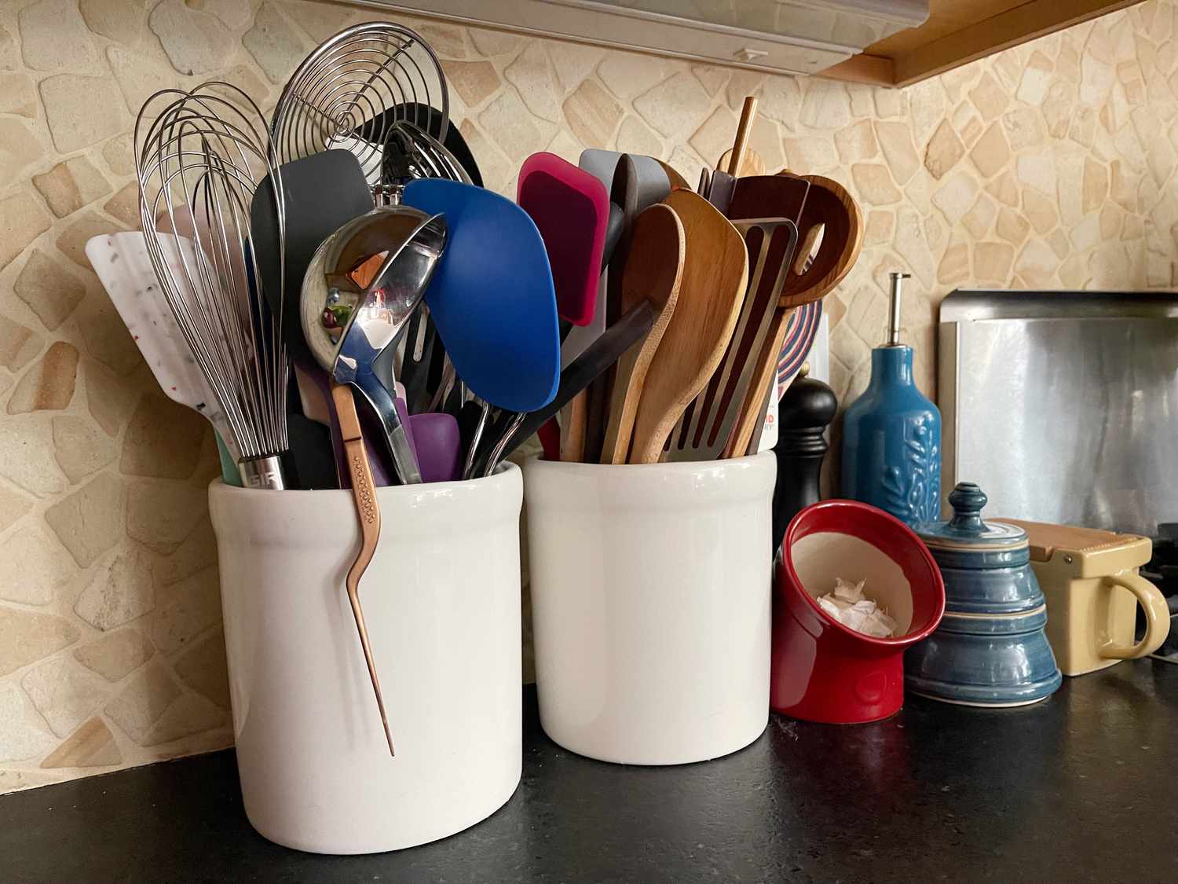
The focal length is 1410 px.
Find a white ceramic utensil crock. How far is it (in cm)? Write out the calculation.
Pixel: (414, 655)
Opposite edges: (371, 850), (378, 489)
Apparent size = √((378 − 371)² + (850 − 489)²) = 361 px
Real size ≈ 17.6 cm
Distance = focal length × real size ÷ apparent size = 1410 × 17.6 ÷ 361 = 68.7 cm
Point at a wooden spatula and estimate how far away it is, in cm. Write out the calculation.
Pixel: (803, 287)
Opposite edges: (733, 455), (843, 188)
Apparent size = √((843 − 733)² + (455 − 188)²) = 289 px
Real size ≈ 16.3 cm
Distance = focal length × real size ÷ apparent size = 1410 × 16.3 ÷ 289 = 79.5 cm
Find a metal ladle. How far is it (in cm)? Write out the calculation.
Pixel: (370, 306)
Opposite edges: (379, 207), (400, 478)
Apparent size = √((400 − 379)² + (478 − 207)²) = 272 px
Real size ≈ 12.9 cm
Distance = focal length × real size ÷ apparent size = 1410 × 12.9 ÷ 272 = 66.9 cm
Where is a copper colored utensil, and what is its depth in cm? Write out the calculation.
Pixel: (367, 530)
Opposite edges: (349, 388), (391, 752)
Apparent size = √((391 − 349)² + (752 − 388)²) = 366 px
Real size ≈ 17.2 cm
Distance = focal length × real size ÷ apparent size = 1410 × 17.2 ÷ 366 = 66.3 cm
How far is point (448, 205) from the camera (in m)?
0.70
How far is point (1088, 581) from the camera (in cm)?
93.1
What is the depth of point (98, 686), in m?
0.79
